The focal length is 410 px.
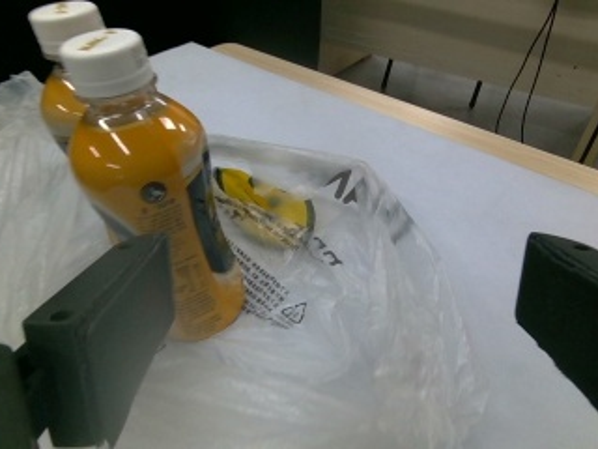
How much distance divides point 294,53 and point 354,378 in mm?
1317

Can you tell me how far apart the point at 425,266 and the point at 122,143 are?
7.81 inches

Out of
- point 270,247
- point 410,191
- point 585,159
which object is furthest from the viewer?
point 585,159

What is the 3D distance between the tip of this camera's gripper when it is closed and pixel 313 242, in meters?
0.177

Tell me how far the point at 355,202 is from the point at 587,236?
167 millimetres

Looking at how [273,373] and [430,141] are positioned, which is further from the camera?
[430,141]

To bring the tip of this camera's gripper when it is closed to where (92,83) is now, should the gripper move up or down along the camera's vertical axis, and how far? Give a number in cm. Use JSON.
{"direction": "up", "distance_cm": 5.9}

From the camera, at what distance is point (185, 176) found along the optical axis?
0.571 feet

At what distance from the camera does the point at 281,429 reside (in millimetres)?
207

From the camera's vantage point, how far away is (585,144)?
1.291 m

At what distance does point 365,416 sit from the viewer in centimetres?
20.9

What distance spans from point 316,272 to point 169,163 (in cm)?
13.8

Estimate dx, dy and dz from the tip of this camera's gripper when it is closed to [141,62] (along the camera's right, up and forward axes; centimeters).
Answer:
(-7.2, 6.9, 4.5)

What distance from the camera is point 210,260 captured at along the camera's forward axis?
0.214 m

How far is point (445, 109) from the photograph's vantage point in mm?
1767

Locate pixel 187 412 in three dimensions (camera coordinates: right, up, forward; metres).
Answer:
(-0.059, -0.100, 0.216)

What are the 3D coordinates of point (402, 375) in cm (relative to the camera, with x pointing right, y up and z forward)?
(5.7, -8.3, 22.3)

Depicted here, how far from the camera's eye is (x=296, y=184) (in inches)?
13.15

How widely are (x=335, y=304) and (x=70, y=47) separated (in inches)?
7.53

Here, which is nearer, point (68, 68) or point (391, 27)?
point (68, 68)

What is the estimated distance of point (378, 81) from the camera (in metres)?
2.040

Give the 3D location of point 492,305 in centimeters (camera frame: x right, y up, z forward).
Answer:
(12.1, -5.1, 25.1)

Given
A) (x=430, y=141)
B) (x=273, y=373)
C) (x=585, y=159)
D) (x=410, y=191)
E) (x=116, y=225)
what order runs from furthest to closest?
(x=585, y=159) > (x=430, y=141) > (x=410, y=191) > (x=273, y=373) > (x=116, y=225)

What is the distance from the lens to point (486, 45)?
4.303 ft

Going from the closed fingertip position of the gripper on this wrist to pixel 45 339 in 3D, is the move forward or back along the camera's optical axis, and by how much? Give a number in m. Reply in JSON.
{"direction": "back", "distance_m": 0.050}

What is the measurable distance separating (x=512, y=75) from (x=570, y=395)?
4.472 feet

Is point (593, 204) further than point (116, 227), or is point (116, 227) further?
point (593, 204)
